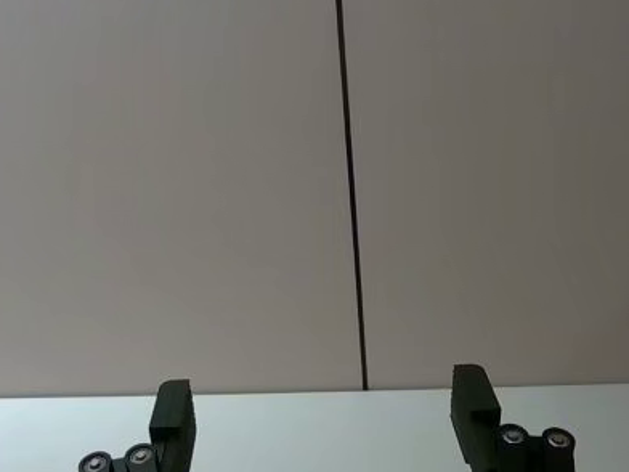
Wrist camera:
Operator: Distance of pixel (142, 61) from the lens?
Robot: 45.6 cm
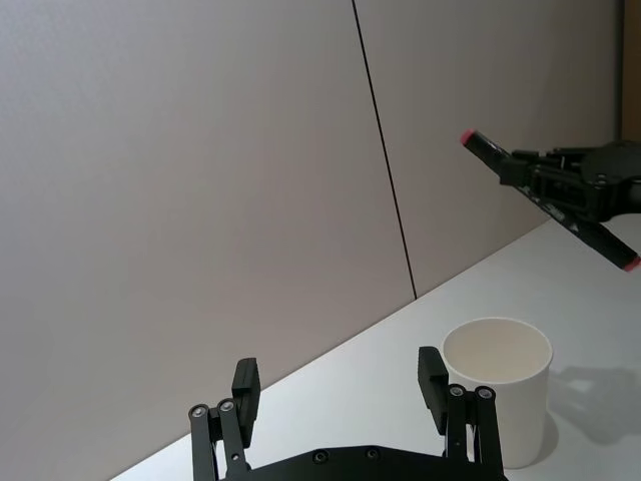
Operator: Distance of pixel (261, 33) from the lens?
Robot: 45.3 cm
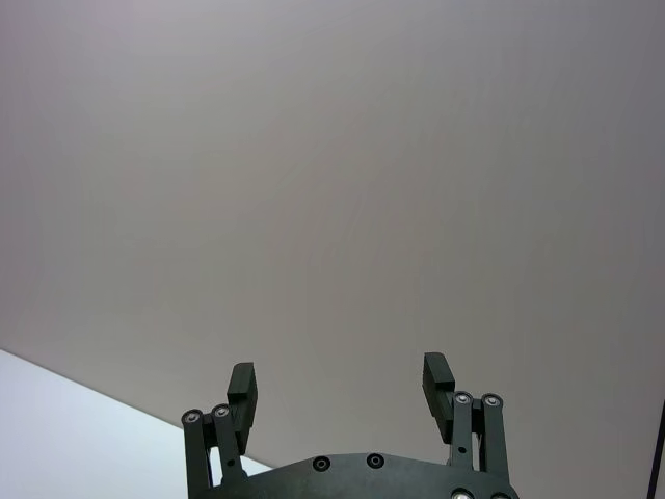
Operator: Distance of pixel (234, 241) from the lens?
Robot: 48.9 cm
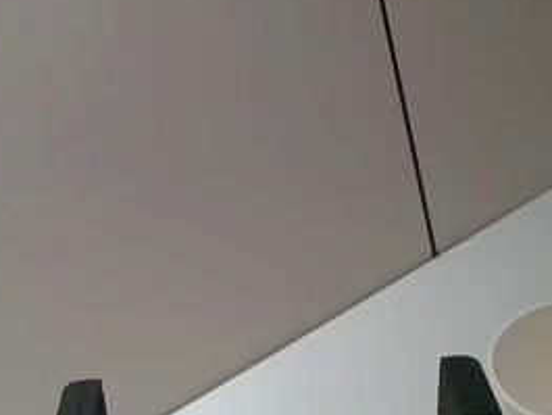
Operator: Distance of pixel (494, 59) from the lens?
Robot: 63.3 cm
